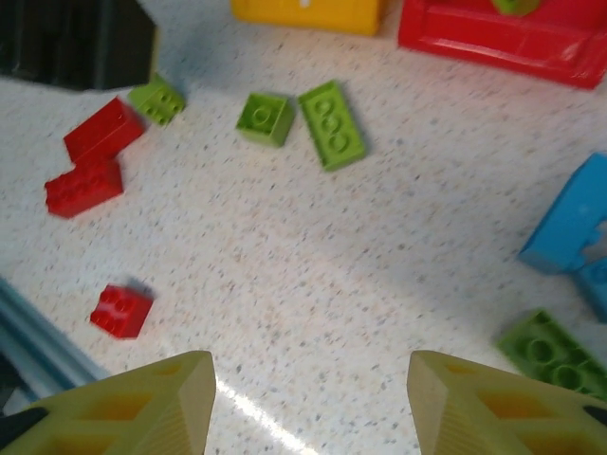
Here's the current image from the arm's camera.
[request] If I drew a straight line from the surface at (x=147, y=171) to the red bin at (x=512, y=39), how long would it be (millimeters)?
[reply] Roughly 283 mm in a straight line.
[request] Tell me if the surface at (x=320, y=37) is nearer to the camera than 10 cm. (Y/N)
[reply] N
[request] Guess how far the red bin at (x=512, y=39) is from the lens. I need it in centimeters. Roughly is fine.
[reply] 21 cm.
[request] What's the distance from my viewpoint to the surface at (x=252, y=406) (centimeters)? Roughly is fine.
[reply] Looks like 24 cm.
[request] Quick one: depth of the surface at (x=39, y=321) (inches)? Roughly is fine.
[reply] About 12 in from the camera.
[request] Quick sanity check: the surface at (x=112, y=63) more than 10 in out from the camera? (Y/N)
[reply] N
